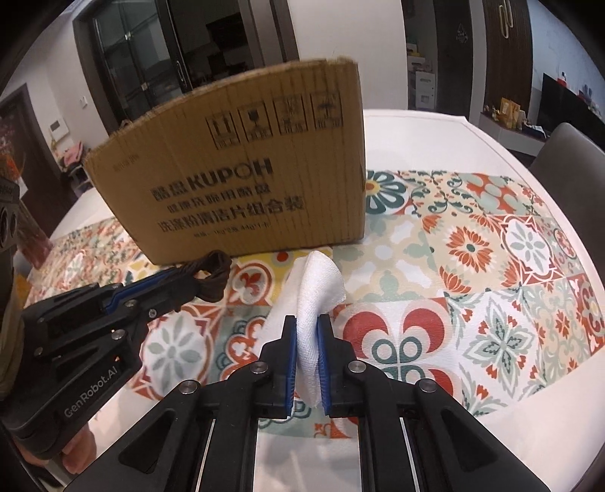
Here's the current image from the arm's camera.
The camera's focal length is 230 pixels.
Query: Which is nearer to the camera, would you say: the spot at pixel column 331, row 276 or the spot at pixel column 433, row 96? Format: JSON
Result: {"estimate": "spot at pixel column 331, row 276"}
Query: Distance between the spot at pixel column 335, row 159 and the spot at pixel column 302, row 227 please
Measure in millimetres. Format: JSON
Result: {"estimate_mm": 66}
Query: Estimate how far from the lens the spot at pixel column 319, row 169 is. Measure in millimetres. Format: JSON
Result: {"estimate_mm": 146}
